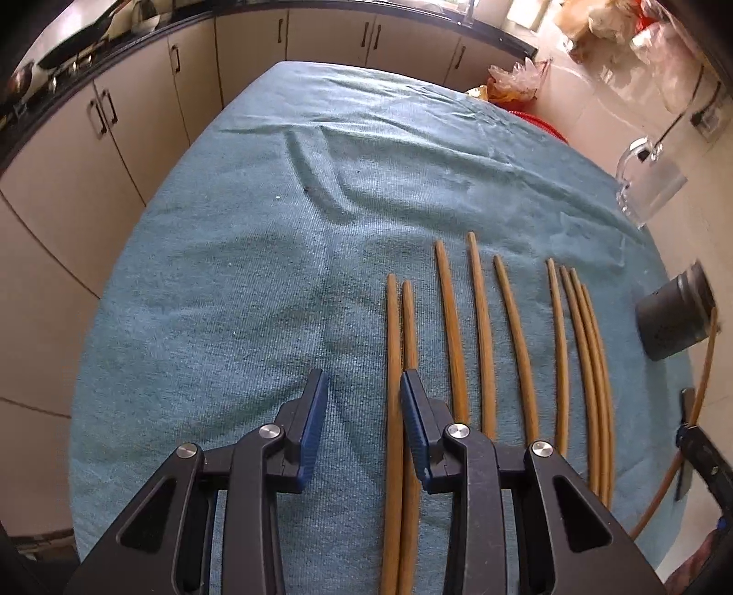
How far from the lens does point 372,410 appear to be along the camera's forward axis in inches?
4.92

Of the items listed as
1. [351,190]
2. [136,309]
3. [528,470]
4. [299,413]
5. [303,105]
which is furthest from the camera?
[303,105]

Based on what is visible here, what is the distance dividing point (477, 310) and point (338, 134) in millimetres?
179

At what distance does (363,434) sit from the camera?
0.120m

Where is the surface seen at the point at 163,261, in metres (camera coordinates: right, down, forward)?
(-0.119, -0.026, 0.134)

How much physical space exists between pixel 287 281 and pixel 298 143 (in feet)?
0.418

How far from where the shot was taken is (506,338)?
0.154 metres

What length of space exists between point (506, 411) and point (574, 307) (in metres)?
0.108

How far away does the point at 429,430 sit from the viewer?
7.9 centimetres

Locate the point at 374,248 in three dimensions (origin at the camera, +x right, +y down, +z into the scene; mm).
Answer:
(6, -33, 162)

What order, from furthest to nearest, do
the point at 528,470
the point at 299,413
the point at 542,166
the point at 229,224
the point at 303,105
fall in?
the point at 542,166 > the point at 303,105 > the point at 229,224 > the point at 299,413 > the point at 528,470

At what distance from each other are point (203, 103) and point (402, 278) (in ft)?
4.614

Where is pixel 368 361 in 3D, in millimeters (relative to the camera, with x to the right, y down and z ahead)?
(2, 27, 135)

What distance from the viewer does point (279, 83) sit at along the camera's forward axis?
0.808 ft

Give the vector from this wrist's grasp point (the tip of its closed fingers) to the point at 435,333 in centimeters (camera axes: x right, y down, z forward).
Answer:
(3.8, -2.0, 1.7)

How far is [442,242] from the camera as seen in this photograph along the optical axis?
17.2 cm

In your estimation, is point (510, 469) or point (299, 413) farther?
point (299, 413)

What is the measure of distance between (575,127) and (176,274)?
1.083m

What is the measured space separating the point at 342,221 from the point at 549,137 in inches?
16.52

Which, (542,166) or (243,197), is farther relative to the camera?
(542,166)

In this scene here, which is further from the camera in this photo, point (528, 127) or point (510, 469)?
point (528, 127)

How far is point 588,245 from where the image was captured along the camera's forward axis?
0.219 metres

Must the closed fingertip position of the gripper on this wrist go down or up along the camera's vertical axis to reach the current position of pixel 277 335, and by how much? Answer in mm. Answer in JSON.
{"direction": "up", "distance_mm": 20}

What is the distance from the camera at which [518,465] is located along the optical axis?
6.2 centimetres

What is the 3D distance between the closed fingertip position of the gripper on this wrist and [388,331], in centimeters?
2.7

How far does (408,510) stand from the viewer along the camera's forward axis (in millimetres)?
104

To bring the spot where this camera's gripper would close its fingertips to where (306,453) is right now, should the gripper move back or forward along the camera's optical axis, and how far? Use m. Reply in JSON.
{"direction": "back", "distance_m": 0.055}
